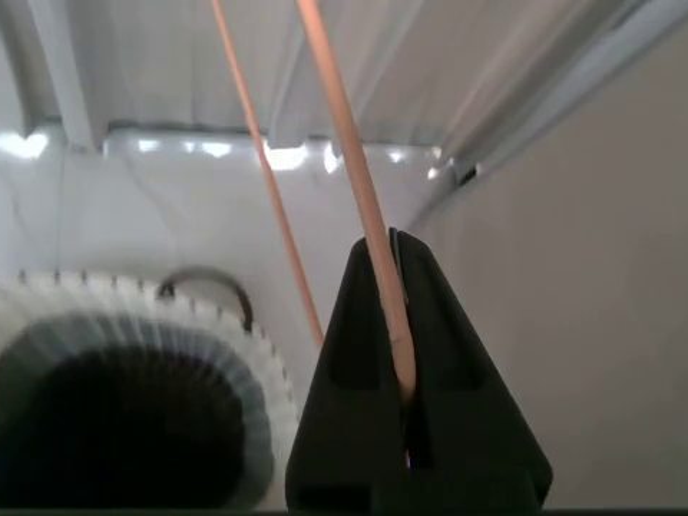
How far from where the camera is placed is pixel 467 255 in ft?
3.98

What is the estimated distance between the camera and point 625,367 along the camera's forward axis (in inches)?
33.89

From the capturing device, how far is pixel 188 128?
1279 millimetres

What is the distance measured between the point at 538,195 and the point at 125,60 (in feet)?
3.18

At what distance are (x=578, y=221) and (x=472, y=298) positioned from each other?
350 millimetres

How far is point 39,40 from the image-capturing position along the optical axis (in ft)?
3.06

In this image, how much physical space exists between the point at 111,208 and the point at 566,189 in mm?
1057

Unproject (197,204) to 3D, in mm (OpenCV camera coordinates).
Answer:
(-389, -142, 1233)

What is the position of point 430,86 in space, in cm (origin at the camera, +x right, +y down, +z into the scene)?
(24.6, -48.6, 131.6)

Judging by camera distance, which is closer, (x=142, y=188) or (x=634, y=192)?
(x=634, y=192)

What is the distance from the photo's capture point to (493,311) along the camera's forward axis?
44.92 inches

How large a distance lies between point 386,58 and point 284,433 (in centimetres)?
88.7

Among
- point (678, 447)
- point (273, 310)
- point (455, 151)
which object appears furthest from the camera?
point (455, 151)

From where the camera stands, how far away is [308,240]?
4.287 feet

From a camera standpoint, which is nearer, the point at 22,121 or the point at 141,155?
the point at 22,121

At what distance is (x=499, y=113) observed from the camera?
1358mm

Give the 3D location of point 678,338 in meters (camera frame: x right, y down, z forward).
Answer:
(0.571, 0.138, 0.779)

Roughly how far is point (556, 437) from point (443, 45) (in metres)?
0.98

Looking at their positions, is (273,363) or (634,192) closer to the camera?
(273,363)

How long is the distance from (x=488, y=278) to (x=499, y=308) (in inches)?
3.15

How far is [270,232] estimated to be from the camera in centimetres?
127.3

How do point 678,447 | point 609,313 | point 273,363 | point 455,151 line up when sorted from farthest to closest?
1. point 455,151
2. point 609,313
3. point 678,447
4. point 273,363

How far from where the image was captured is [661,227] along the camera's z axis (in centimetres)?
79.5
